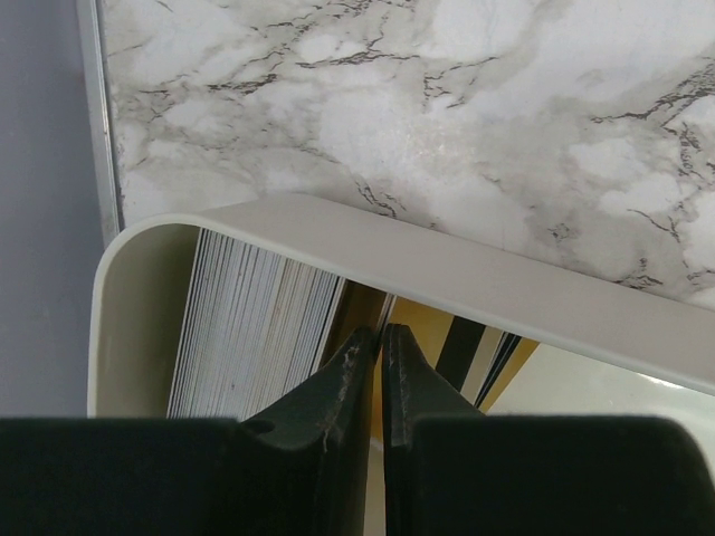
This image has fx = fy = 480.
Pick the nearer of the point at [496, 113] and the point at [104, 315]. Answer: It's the point at [104, 315].
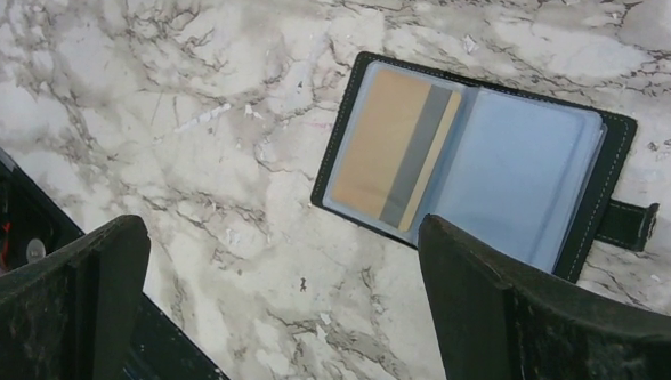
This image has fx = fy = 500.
Pick the nearer of the point at [108, 85] and the point at [516, 150]. Answer: It's the point at [516, 150].
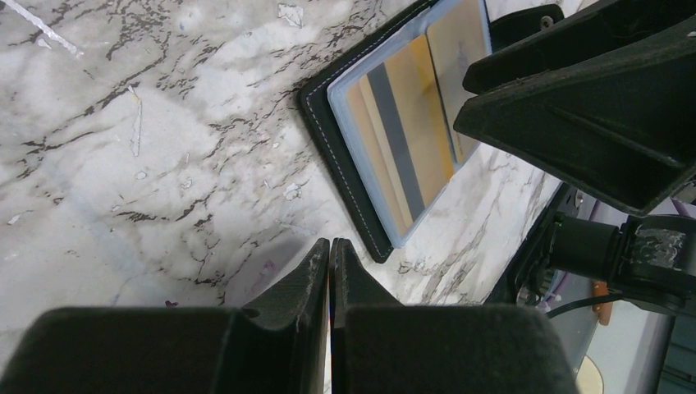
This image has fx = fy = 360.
Pick the nearer of the point at [441, 254] and the point at [610, 161]. Answer: It's the point at [610, 161].
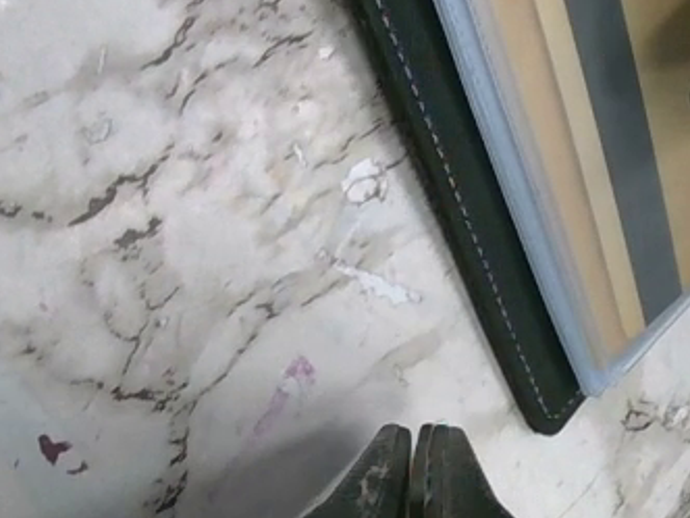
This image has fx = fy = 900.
Pick the nearer of the point at [46, 200] and the point at [676, 340]. Answer: It's the point at [46, 200].
